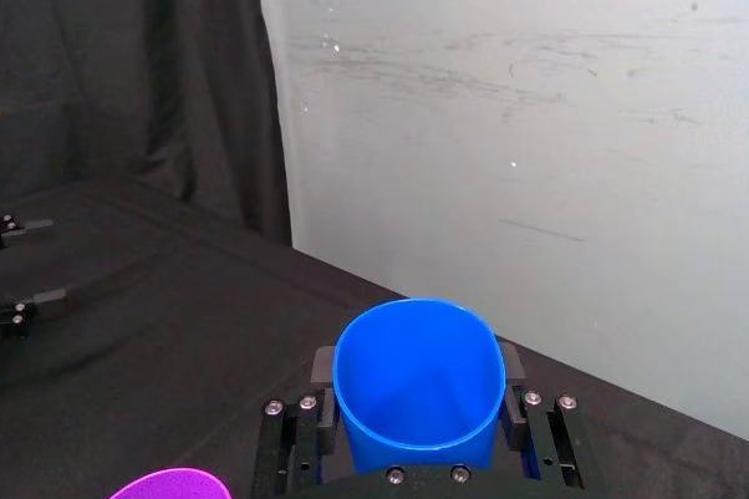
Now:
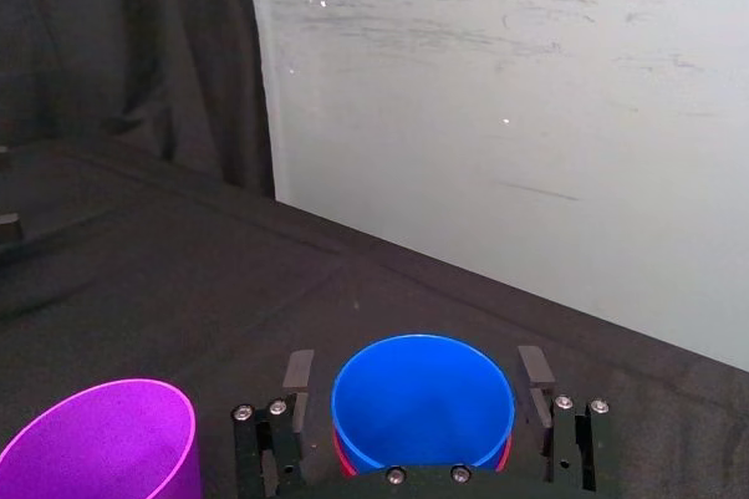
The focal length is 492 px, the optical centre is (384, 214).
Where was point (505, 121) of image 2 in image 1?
[513, 164]
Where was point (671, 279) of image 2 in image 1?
[675, 319]
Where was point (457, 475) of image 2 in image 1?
on the gripper
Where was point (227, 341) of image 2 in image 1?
[253, 402]
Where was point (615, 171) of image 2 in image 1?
[619, 215]
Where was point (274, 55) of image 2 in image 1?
[289, 94]
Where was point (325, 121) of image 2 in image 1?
[339, 157]
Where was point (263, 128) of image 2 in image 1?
[279, 164]
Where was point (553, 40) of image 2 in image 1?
[558, 91]
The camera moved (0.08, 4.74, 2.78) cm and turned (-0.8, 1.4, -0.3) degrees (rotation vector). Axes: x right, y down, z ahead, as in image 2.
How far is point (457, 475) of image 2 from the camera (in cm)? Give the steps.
In image 1: it moves with the camera, so can't triangulate
Estimated depth ≈ 11.5 cm
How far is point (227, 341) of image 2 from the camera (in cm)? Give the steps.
In image 1: (253, 402)
Lens distortion: small
With the camera's turn undone = (253, 402) rotated by (0.8, -1.4, 0.3) degrees = (240, 395)
Shift in y = 395 - 341 = 54 px
Pixels from centre = 395 - 214 = 181 px
Depth = (focal length * move down - pixels from centre * move ahead) / shift = (492 * 4.74 - 181 * 2.78) / 54 = (2332.08 - 503.18) / 54 = 1828.9 / 54 = 33.9 cm
